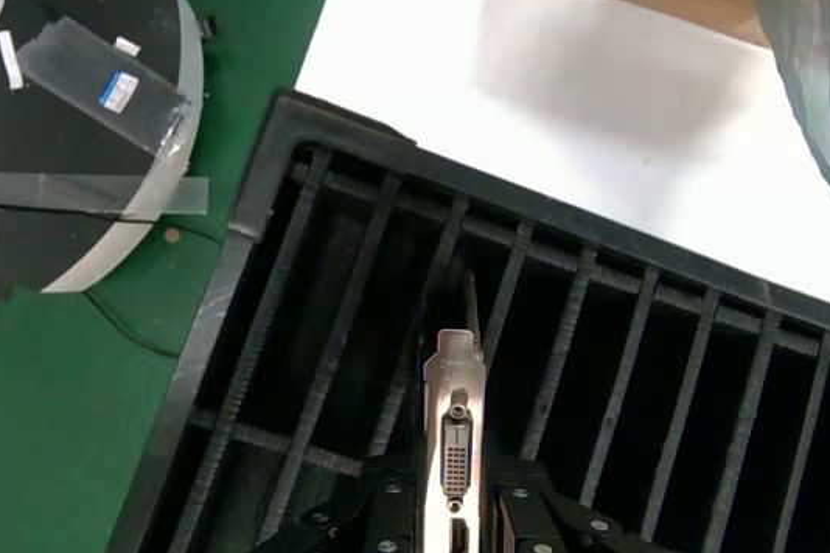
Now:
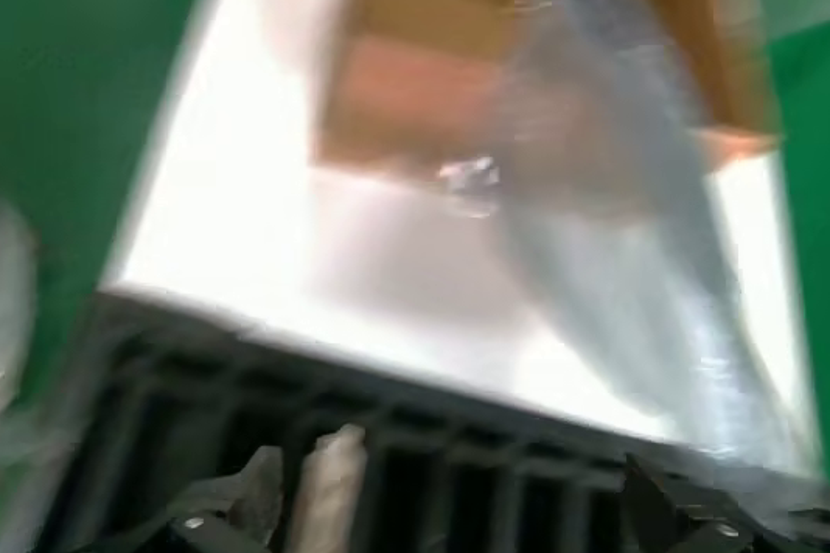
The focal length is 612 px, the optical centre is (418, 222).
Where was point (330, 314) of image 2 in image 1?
[494, 114]
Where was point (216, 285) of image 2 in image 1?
[391, 72]
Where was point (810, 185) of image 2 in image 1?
out of view
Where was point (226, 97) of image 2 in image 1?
out of view
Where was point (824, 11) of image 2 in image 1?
out of view
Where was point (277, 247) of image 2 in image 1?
[450, 42]
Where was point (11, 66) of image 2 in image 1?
out of view
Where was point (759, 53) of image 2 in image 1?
out of view
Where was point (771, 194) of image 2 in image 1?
out of view
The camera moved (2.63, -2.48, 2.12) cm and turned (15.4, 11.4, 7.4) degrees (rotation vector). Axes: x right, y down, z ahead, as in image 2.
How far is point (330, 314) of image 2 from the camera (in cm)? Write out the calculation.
Match in image 1: (494, 114)
Lens distortion: small
With the camera's turn undone = (494, 114) rotated by (-15.4, -11.4, -7.4) degrees = (367, 279)
Disparity in x = 367 - 330 = 37 px
Pixels from centre = 367 - 418 = -51 px
Depth = (focal length * move right - pixels from centre * move ahead) / disparity = (612 * 2.63 - (-51) * 2.12) / 37 = (1609.56 - (-108.12)) / 37 = 1717.68 / 37 = 46.4 cm
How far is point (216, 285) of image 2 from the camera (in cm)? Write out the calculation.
Match in image 1: (391, 72)
Lens distortion: small
With the camera's turn undone = (391, 72) rotated by (-15.4, -11.4, -7.4) degrees = (260, 250)
Disparity in x = 260 - 216 = 44 px
Pixels from centre = 260 - 418 = -158 px
Depth = (focal length * move right - pixels from centre * move ahead) / disparity = (612 * 2.63 - (-158) * 2.12) / 44 = (1609.56 - (-334.96)) / 44 = 1944.52 / 44 = 44.2 cm
